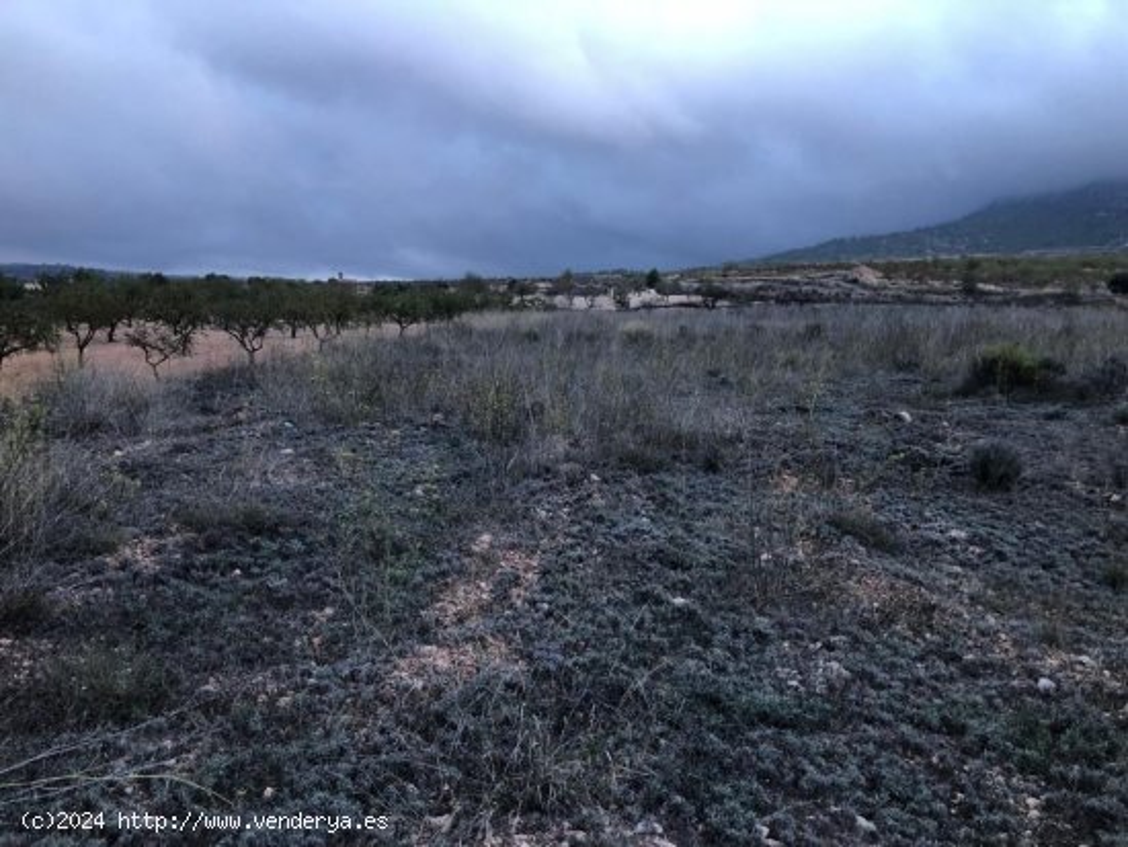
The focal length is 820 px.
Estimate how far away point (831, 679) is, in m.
3.97
